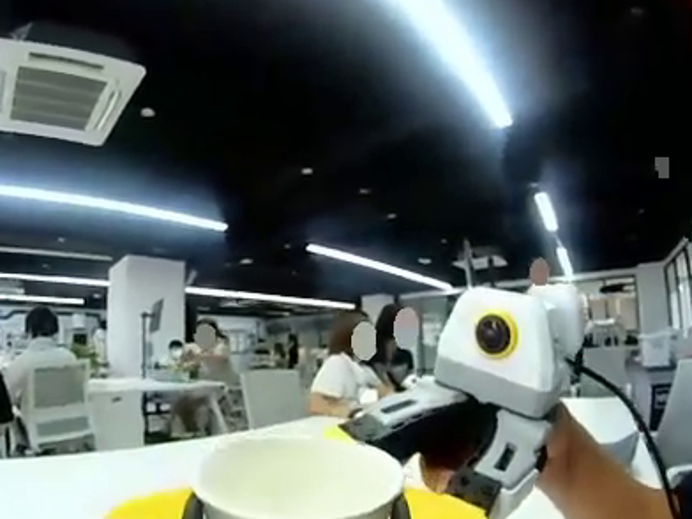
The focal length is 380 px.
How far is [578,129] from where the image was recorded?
2.622m

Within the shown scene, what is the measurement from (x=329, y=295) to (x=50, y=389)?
14.044 feet

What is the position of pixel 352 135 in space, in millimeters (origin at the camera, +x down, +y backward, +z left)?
(-1008, -2913, -66)

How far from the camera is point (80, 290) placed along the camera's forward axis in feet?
15.936

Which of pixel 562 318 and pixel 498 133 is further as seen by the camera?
pixel 498 133

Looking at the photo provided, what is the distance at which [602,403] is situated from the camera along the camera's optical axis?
1174 millimetres

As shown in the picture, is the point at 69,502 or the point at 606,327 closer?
the point at 69,502

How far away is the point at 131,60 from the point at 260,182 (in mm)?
1960

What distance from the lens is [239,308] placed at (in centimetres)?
536.6

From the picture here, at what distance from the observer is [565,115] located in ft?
8.127

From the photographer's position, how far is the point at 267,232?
4.716 meters

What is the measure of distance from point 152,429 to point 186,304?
220.1 centimetres

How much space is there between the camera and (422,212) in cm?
438.8

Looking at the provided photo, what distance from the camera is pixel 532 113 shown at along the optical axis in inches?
99.61

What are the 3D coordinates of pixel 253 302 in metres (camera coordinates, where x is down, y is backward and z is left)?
(0.633, -5.452, 1.383)

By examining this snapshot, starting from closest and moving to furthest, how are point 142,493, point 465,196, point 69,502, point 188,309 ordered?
1. point 69,502
2. point 142,493
3. point 465,196
4. point 188,309

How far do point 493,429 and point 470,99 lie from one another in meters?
2.748

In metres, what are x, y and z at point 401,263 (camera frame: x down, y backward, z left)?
(0.058, -5.929, -0.882)

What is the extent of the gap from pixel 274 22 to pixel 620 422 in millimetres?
2327

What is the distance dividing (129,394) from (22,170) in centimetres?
231.1

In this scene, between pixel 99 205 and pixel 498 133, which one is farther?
pixel 99 205

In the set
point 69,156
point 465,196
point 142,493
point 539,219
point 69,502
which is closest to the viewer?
point 69,502

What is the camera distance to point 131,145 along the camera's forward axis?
2587 millimetres
